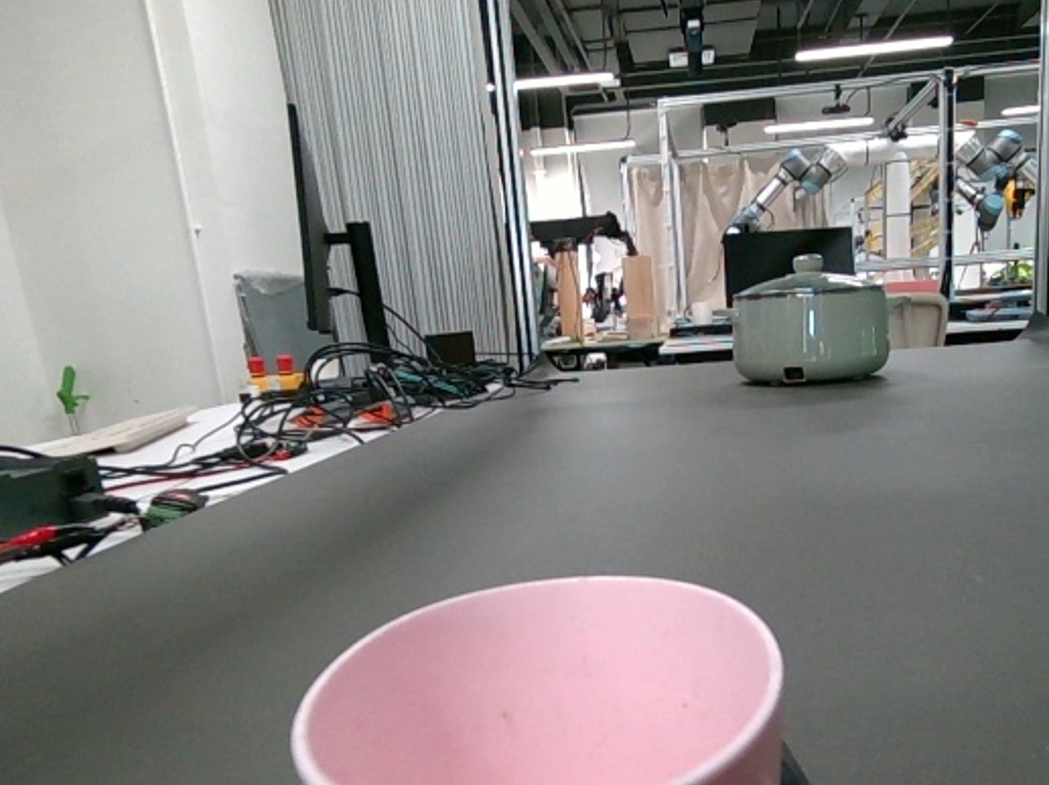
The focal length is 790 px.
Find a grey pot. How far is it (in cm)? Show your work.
Location: (808, 331)
Endpoints: (734, 321), (888, 315)
Size in the image = sqrt((888 - 734)^2 + (321 - 315)^2) = 154 px
True size: about 23.4 cm
Depth = focal length * true size / size in the image = 790 * 23.4 / 154 = 120.0 cm
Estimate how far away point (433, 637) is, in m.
0.131
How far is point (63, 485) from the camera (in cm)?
60.4
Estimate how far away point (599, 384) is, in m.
1.533
